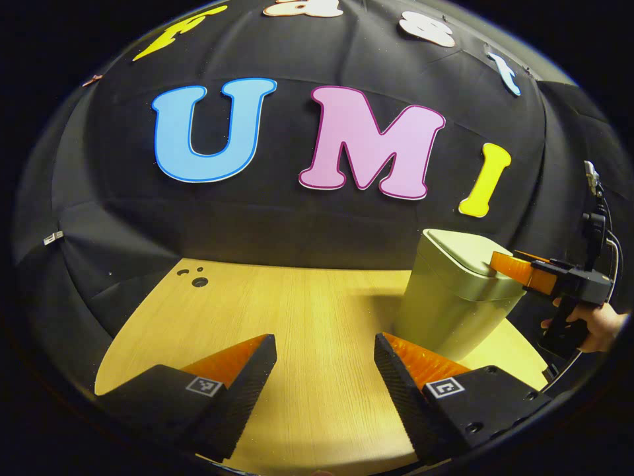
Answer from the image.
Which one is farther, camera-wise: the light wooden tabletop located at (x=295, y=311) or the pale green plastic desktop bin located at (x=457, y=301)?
the light wooden tabletop
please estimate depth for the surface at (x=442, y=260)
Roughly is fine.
11 inches
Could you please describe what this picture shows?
An open gripper with orange-lined jaws faces a wooden table with a pale green container on it, while a hand holds a second gripper at the right and colourful letters decorate a black cloth behind.
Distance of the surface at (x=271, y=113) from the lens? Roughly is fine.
16 inches
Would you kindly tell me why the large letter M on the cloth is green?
It's actually pink, not green.
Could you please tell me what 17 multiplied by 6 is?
102
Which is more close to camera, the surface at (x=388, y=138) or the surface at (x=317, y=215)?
the surface at (x=388, y=138)
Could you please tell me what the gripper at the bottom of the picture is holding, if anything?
The gripper's jaws are open and it isn't holding anything.
